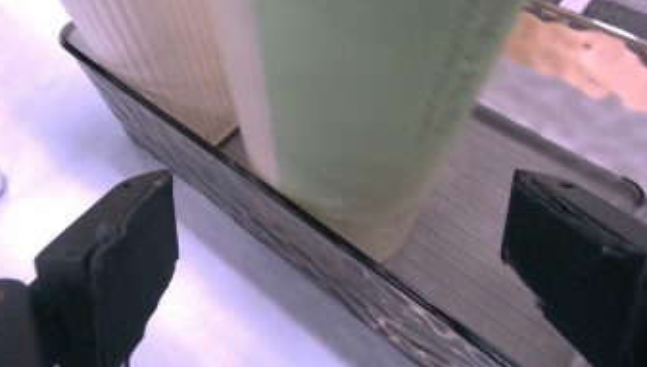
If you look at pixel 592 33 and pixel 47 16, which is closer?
pixel 592 33

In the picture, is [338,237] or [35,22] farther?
[35,22]

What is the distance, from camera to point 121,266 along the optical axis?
7.0 cm

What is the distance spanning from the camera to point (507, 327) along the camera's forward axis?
0.195 meters

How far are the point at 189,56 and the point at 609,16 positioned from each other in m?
1.440

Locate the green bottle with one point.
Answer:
[375, 70]

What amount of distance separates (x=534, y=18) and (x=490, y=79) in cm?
4.6

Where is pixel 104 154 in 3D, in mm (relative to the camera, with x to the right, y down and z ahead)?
(-129, -17, 238)

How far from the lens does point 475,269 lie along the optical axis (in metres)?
0.208

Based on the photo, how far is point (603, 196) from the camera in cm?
22.8

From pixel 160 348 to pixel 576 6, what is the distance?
1.429 metres

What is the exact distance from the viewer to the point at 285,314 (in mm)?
197

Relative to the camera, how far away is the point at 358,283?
0.153 meters

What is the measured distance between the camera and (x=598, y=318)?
0.074 metres

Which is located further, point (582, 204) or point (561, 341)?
point (561, 341)

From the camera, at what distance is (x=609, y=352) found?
2.86 inches

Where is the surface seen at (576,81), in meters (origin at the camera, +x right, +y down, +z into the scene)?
(0.125, -0.051, 0.210)
